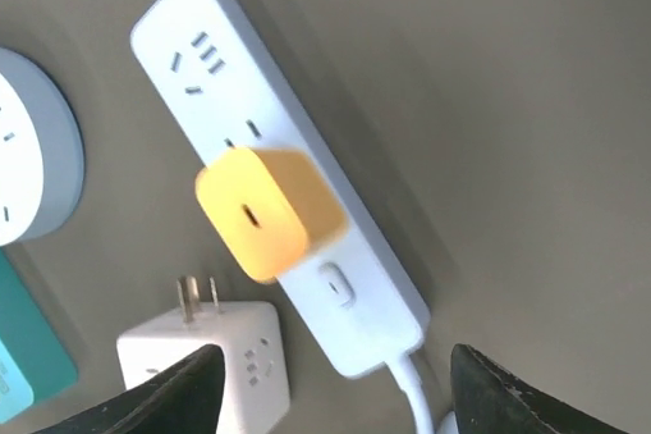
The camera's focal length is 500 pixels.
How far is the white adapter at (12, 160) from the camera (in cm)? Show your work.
Actual span ≈ 9.3 cm
Endpoints: (12, 51), (12, 241)
Apparent span = 241 − 51 = 190 px
Depth = focal length × actual span / apparent span = 500 × 9.3 / 190 = 24.5 cm
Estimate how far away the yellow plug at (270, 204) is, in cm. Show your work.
Actual span ≈ 4.1 cm
Endpoints: (233, 149), (305, 257)
Apparent span = √((305 − 233)² + (257 − 149)²) = 130 px
Depth = focal length × actual span / apparent span = 500 × 4.1 / 130 = 15.8 cm
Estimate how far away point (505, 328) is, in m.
0.216
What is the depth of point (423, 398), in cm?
21.9
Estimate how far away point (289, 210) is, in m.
0.159
